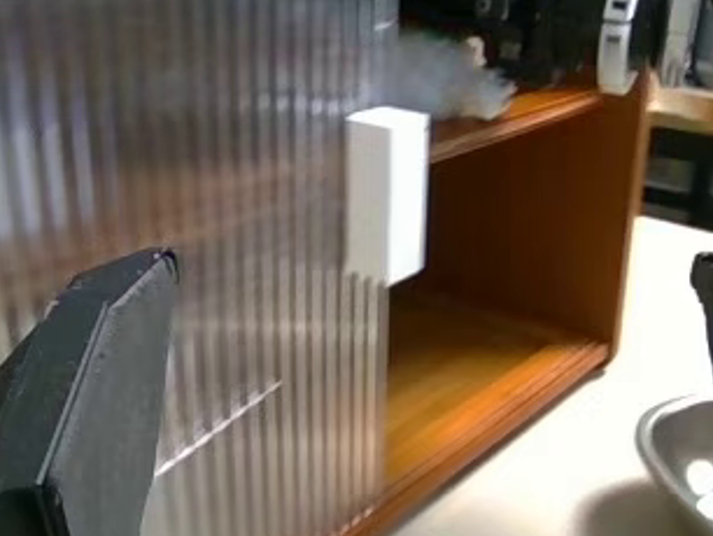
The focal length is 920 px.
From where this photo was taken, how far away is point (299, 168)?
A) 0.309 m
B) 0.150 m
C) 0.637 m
A)

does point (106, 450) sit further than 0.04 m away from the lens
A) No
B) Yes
B)

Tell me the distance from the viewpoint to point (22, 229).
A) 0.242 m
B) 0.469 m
A)

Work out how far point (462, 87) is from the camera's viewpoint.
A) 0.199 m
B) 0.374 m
B)

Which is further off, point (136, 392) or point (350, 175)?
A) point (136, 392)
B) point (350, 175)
B)

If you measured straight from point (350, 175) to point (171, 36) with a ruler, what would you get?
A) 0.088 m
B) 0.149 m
A)

